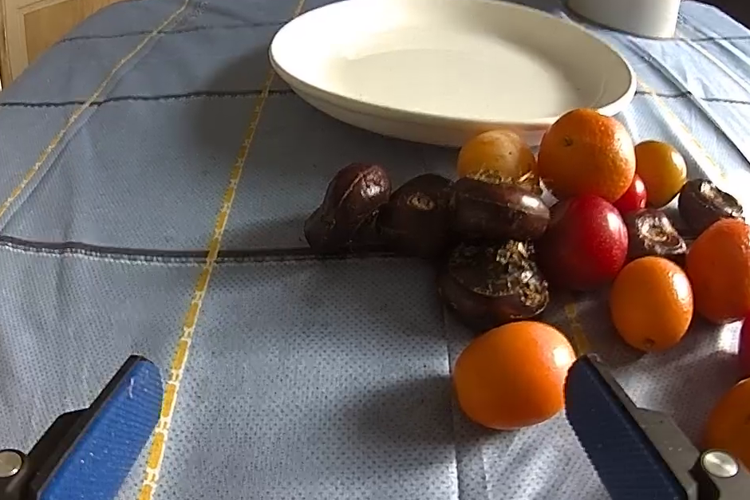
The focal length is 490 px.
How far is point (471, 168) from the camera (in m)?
0.21
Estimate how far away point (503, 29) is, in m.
0.40
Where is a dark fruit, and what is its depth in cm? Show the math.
Pixel: (495, 284)
Edges: (440, 296), (539, 269)
Span in pixels = sqrt((539 - 440)^2 + (296 - 269)^2) = 103 px
Real span: about 3.9 cm
Depth = focal length * real span / span in pixels = 490 * 3.9 / 103 = 18.6 cm
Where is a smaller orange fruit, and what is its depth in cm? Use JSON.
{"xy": [508, 377], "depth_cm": 13.7}
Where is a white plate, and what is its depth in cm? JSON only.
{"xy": [424, 68], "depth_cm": 35.4}
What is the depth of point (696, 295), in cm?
17.2
